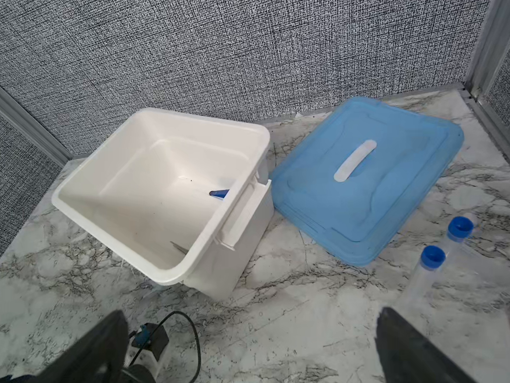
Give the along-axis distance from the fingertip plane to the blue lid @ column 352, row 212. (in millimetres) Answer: 287 millimeters
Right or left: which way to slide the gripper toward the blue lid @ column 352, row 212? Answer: right
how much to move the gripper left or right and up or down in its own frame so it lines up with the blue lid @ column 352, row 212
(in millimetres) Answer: 180 millimeters to the right, then 138 millimeters down
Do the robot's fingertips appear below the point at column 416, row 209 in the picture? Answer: yes
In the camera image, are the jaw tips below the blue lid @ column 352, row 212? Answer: yes
